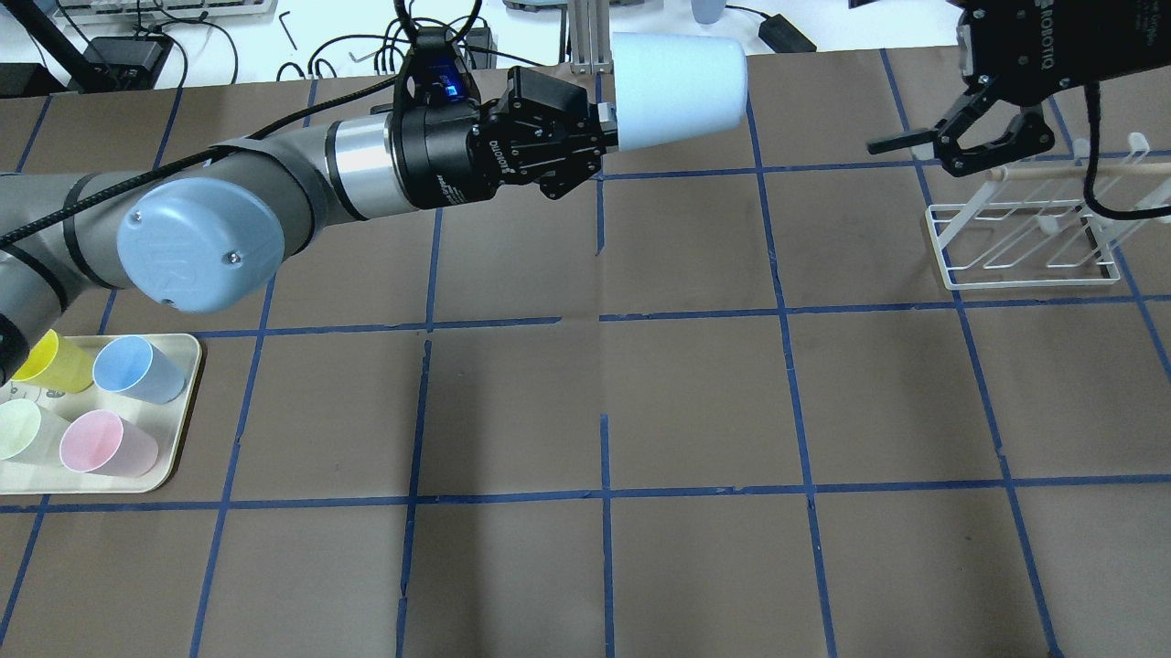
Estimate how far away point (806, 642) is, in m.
0.70
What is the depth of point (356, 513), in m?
0.79
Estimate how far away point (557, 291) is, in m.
0.91
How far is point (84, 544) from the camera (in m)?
0.80
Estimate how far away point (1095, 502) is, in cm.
75.1
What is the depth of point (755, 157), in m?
0.98
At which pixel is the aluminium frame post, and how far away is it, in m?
(590, 35), 0.996 m
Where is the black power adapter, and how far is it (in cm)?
(780, 36), 115.4 cm
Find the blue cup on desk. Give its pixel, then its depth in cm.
(703, 11), 118.7 cm
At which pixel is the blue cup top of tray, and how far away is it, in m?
(126, 364), 0.846 m
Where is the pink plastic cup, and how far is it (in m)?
(92, 440), 0.804 m
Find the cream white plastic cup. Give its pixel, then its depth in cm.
(31, 432), 78.2 cm
